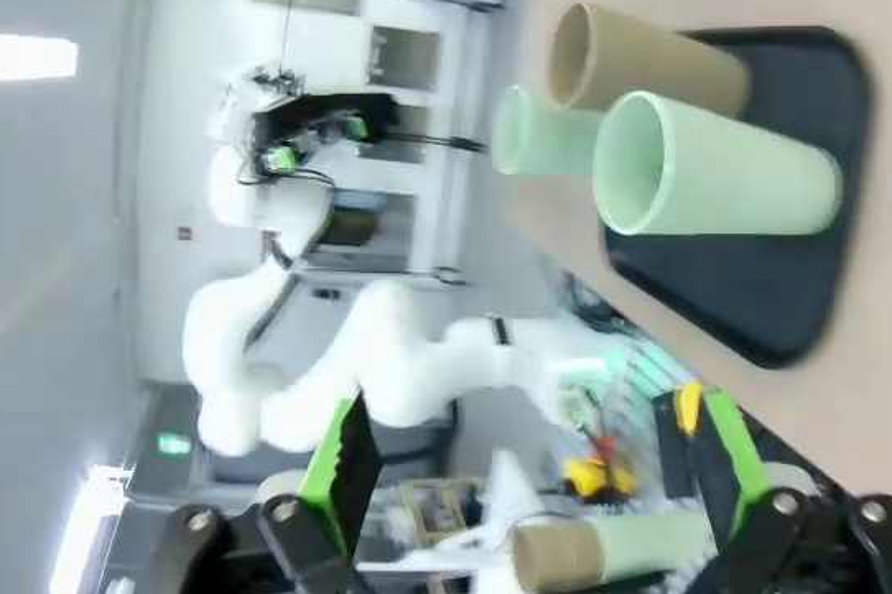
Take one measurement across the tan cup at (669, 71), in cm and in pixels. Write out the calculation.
Physical span ≈ 17.0 cm
Edges: (552, 50), (747, 86)
Span in pixels = sqrt((747 - 552)^2 + (86 - 50)^2) = 198 px
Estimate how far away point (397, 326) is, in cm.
84.7
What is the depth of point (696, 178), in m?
0.33
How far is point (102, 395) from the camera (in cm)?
303.4
